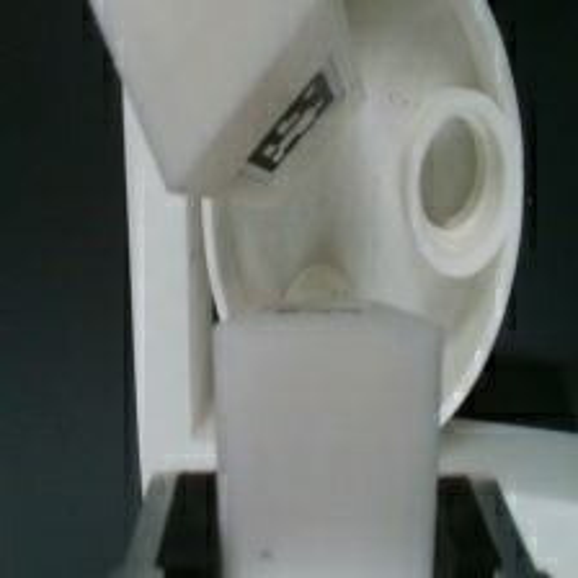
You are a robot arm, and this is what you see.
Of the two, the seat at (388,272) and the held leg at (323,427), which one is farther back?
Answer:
the seat
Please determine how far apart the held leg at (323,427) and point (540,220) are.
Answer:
133 mm
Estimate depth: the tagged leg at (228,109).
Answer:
70 mm
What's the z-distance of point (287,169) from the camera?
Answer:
123 mm
